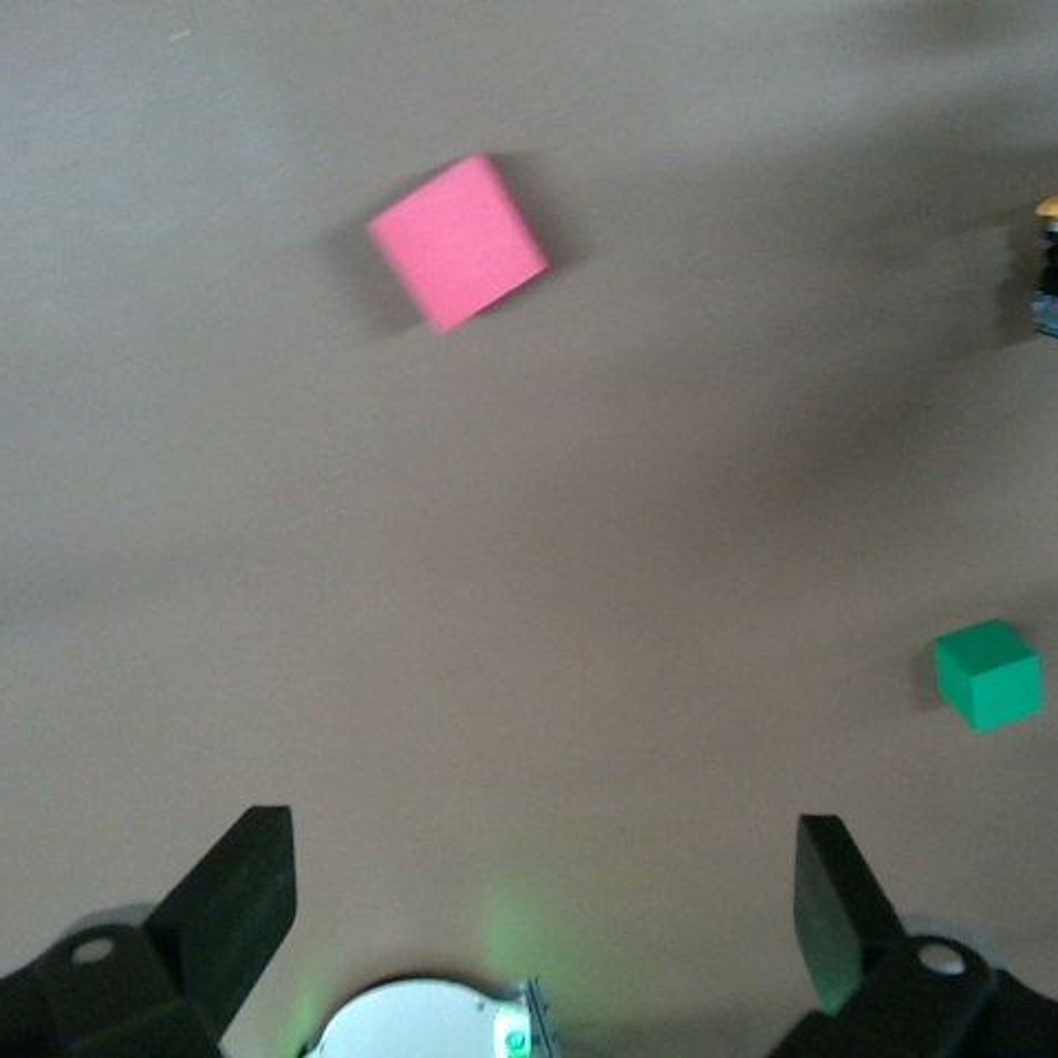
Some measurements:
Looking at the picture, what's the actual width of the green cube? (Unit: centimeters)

6.9 centimeters.

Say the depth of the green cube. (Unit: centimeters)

57.5 centimeters.

